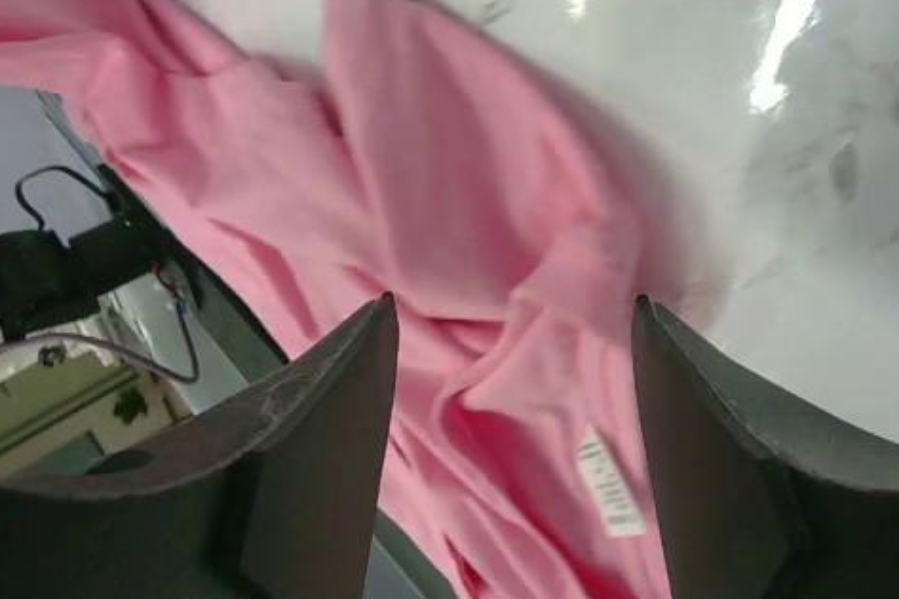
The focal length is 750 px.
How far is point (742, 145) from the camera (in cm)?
16.3
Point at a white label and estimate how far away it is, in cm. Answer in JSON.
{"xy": [597, 470], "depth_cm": 26.1}
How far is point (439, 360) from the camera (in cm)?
28.7
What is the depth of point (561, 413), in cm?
27.0
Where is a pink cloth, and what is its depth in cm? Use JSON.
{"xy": [430, 181], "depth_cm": 21.8}
